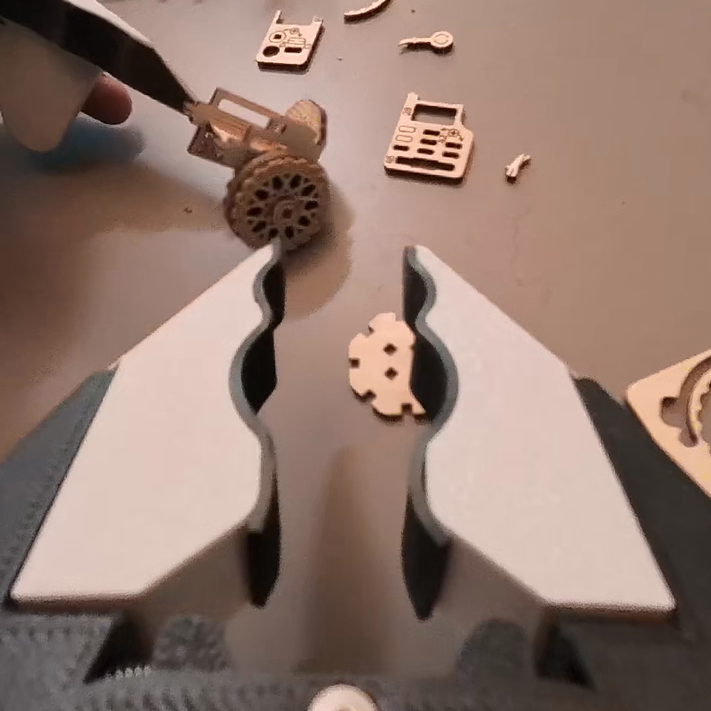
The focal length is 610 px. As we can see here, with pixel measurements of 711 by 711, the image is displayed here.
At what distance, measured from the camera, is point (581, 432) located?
0.085 m

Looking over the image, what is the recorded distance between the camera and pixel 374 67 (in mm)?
236

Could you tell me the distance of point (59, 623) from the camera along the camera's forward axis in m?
0.063

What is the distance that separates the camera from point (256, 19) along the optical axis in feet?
0.842

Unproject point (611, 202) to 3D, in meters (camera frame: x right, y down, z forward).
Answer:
(0.083, -0.051, 0.198)

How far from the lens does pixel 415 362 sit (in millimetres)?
112

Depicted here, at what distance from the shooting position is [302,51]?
9.45 inches

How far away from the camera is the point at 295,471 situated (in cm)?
17.3

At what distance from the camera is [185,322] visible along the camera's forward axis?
103 millimetres

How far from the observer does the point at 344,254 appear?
0.201 meters

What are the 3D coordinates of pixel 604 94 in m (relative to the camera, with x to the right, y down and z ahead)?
(0.091, -0.097, 0.217)

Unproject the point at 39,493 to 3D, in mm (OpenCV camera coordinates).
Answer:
(-38, 16, 75)
